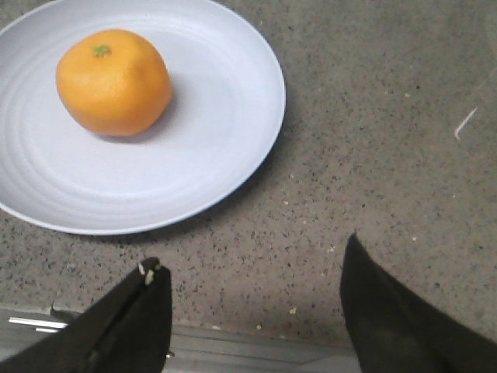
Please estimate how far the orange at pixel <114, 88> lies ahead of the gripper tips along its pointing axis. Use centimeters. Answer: 14.5
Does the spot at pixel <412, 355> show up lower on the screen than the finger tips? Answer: Yes
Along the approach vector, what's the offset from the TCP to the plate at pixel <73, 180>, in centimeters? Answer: 15.0
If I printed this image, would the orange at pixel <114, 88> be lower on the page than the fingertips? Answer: No
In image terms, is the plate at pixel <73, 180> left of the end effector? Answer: Yes
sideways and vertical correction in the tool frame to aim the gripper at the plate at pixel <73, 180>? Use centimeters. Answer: 12.4 left, 2.5 down
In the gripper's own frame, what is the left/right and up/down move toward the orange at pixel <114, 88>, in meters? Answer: 0.086 left, 0.038 up
